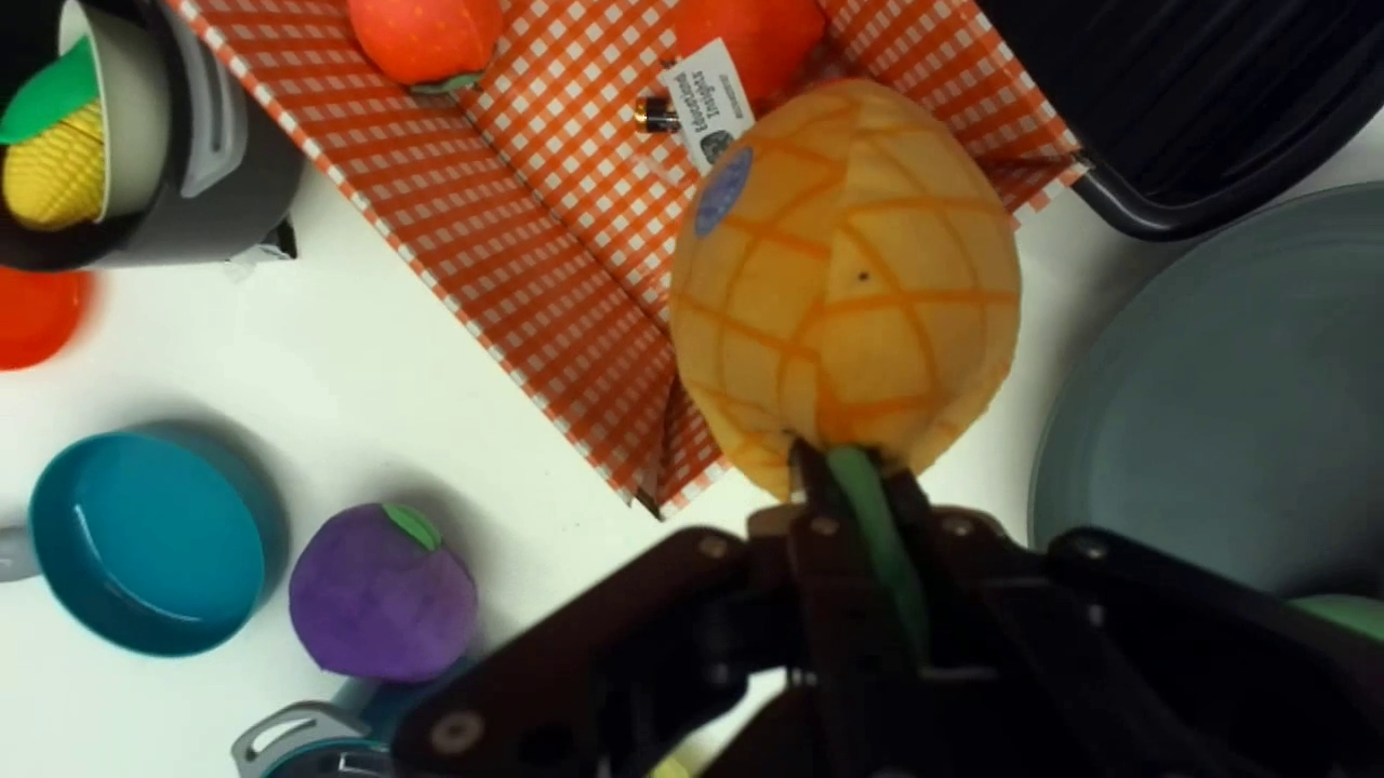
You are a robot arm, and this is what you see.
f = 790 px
What's nearer the camera in this picture, the pineapple plushy seen at (843, 300) or the orange plushy seen at (429, 39)?
The pineapple plushy is closer.
How wide must the gripper open to fit around the pineapple plushy seen at (843, 300)?
It's about 7.1 centimetres across.
